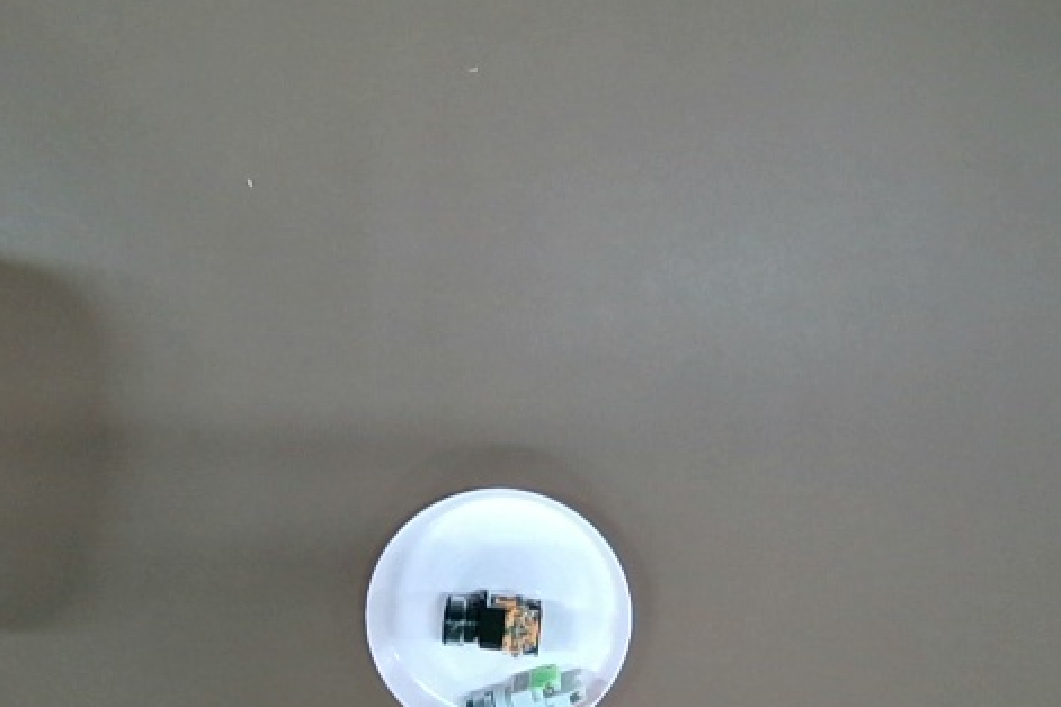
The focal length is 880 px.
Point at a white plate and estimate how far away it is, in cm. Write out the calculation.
Pixel: (494, 539)
Edge pixels: (366, 616), (629, 616)
Apparent size = 629 - 366 = 263 px
Real size: about 18.3 cm
Depth = focal length * real size / apparent size = 880 * 18.3 / 263 = 61.2 cm
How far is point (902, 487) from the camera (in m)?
0.621
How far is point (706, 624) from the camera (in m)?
0.627
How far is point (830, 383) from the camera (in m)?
0.610
